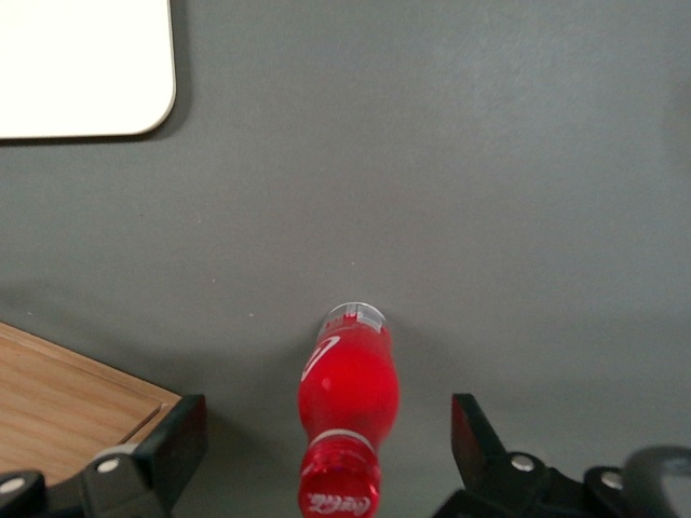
The remaining forward travel before the fingers are even with the bottle located at (348, 386) is 0.029 metres.
